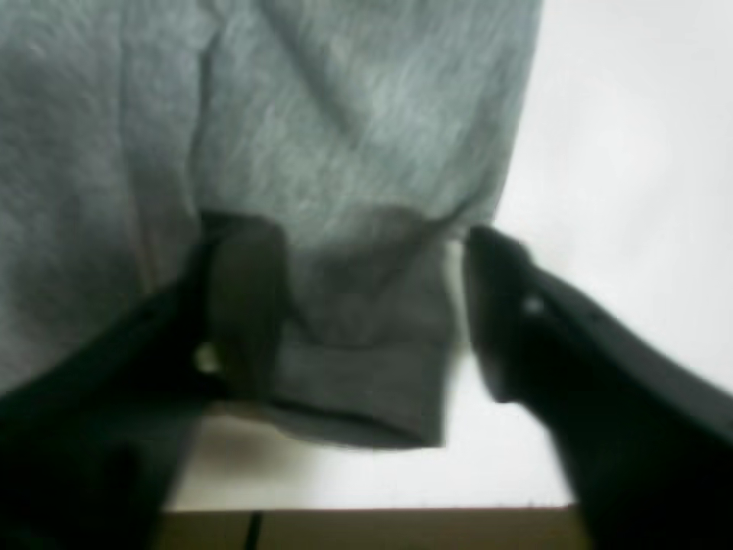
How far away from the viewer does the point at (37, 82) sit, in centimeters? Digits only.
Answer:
10.3
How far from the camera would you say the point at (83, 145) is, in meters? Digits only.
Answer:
0.107
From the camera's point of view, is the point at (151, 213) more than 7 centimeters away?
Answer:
Yes.
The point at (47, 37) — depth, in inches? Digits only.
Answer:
4.0
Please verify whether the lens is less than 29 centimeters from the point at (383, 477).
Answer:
Yes.
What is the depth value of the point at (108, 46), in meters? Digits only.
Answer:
0.101
